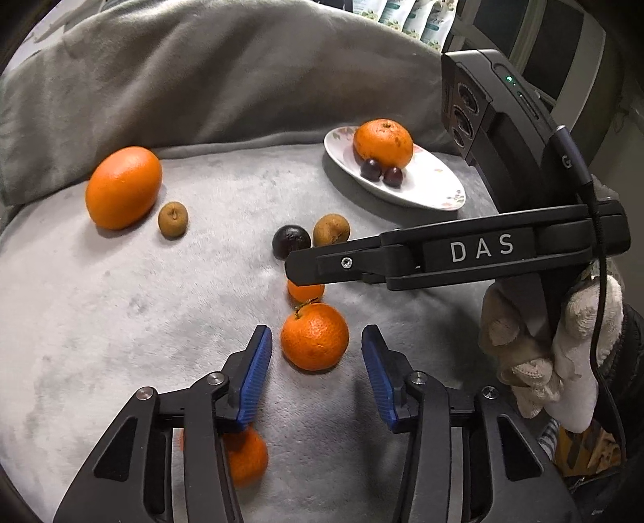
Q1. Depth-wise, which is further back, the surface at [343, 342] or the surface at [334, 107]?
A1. The surface at [334, 107]

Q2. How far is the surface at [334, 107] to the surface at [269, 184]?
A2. 0.155 meters

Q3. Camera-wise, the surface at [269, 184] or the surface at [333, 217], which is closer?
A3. The surface at [333, 217]

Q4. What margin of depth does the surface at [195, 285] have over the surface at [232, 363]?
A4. 0.059 meters

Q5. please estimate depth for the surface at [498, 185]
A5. 0.096 meters

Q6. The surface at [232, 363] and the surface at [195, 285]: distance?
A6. 0.080 meters

